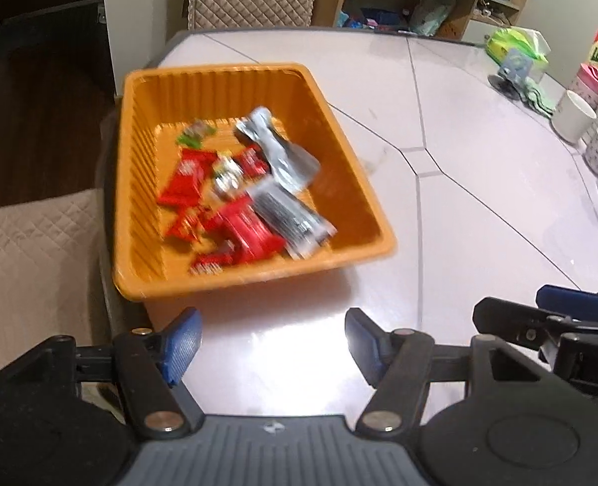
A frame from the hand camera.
Compute the depth of the spot at <66, 451> in camera coordinates. Answer: 46 mm
Which is nearest the camera out of the spot at <137, 399> and the spot at <288, 72>? Answer: The spot at <137, 399>
Does the camera see the spot at <12, 83> from a shorter distance than the spot at <337, 315>? True or false? Answer: False
Does the spot at <368, 97> appear deeper in the image than the spot at <290, 75>? True or false? Answer: True
How far do you reckon the spot at <290, 75> is from the spot at <368, 97>? Answer: 160 mm
